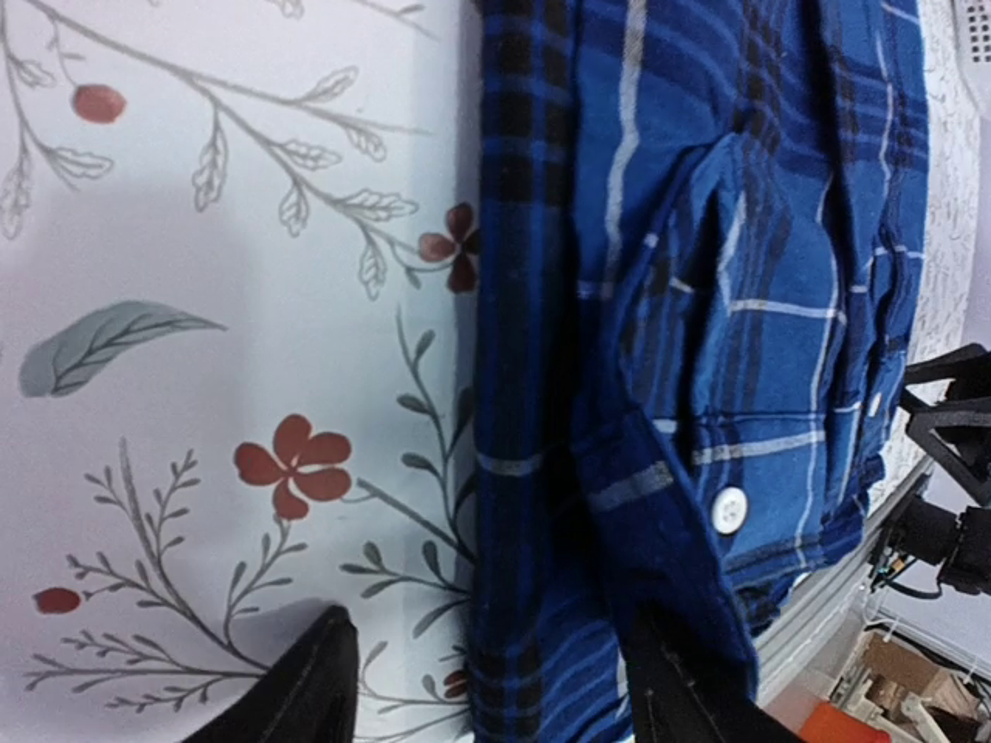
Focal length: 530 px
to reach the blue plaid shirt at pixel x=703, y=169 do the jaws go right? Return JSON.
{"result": true}

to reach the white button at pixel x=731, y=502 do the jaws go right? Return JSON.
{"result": true}

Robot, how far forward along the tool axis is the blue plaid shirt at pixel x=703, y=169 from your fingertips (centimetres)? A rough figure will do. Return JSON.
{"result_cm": 4}

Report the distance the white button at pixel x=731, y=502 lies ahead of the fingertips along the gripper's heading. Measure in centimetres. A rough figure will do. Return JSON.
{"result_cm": 4}

